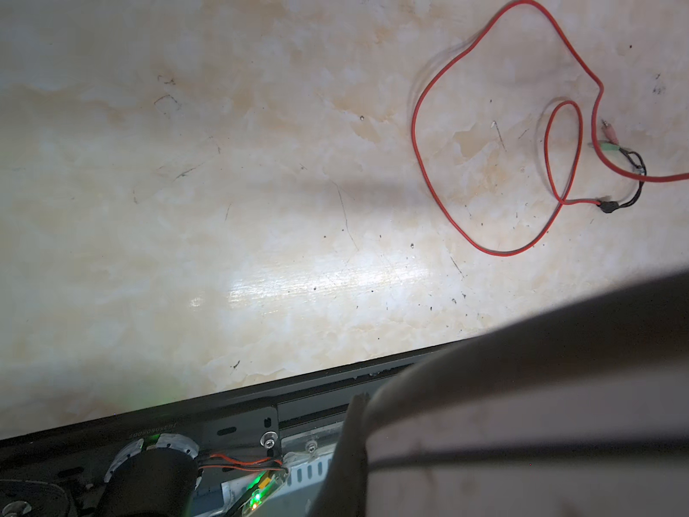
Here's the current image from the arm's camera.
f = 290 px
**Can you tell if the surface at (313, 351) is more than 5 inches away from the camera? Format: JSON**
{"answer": true}

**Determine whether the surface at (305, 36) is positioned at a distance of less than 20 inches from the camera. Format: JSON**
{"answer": true}

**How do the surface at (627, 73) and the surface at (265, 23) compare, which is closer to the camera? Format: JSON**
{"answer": "surface at (265, 23)"}

